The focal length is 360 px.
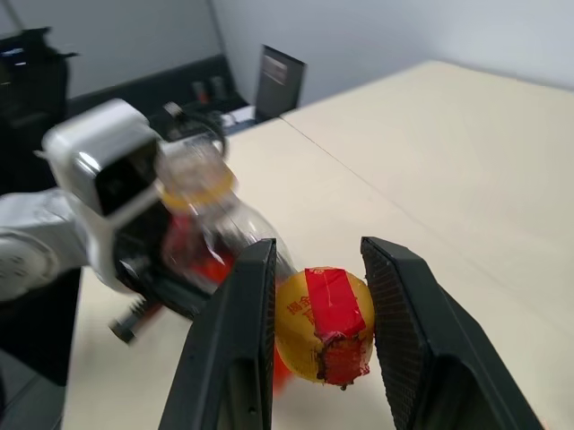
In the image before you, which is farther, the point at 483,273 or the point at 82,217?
the point at 483,273

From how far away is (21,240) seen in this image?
0.245 m

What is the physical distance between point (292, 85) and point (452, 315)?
87.0 cm

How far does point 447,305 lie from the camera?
6.6 cm

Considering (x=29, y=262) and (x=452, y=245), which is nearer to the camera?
(x=29, y=262)

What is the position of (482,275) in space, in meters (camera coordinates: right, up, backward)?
(0.187, -0.055, -0.333)

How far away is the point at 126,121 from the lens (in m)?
0.163

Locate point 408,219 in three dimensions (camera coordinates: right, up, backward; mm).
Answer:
(145, -2, -413)

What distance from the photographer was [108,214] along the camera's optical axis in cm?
16.8

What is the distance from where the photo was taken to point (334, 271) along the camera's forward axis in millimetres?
94

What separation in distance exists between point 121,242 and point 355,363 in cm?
15.3

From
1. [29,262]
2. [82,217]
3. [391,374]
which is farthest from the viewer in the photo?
[29,262]

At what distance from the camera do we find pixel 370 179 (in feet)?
1.612

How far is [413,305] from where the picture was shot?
0.066 metres

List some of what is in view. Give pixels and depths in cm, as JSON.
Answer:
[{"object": "yellow cap", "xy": [325, 324], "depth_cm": 8.1}]

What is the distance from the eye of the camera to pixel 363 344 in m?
0.081

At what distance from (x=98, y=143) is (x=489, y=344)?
0.161 metres

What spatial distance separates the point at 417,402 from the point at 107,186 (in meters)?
0.150
